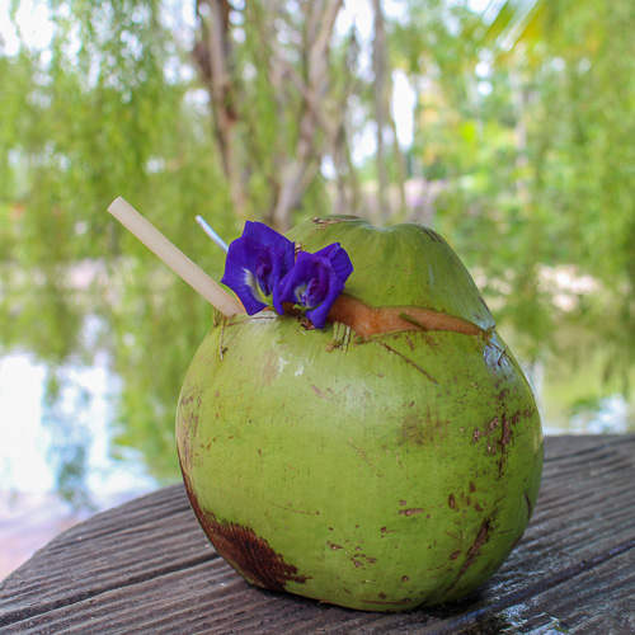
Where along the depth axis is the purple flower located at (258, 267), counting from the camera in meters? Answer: About 0.503 m
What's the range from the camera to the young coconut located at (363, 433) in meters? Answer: About 0.476 m
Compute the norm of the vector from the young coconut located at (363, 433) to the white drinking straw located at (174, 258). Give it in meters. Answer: About 0.127 m
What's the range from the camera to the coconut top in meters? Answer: About 0.512 m
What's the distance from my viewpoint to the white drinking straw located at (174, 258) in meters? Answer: About 0.516 m
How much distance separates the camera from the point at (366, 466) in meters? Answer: About 0.475 m
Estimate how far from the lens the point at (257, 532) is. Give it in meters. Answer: About 0.499 m
